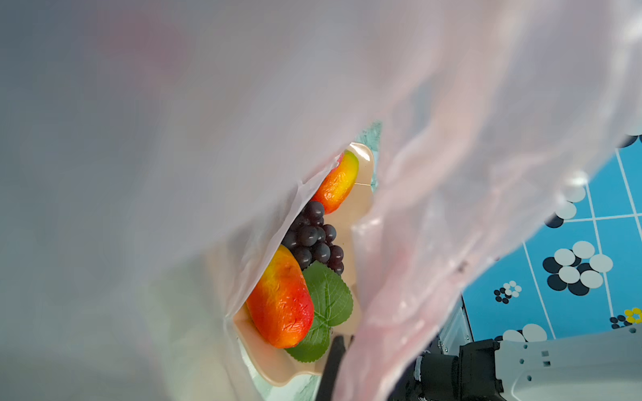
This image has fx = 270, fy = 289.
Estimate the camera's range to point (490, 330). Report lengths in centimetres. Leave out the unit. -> 66.4
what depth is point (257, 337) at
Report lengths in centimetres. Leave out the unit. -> 19.8
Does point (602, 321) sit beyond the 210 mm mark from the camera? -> Yes.
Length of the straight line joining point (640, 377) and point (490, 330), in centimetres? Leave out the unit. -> 46.9
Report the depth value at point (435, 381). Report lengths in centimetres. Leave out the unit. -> 41.1
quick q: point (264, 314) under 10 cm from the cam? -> No.
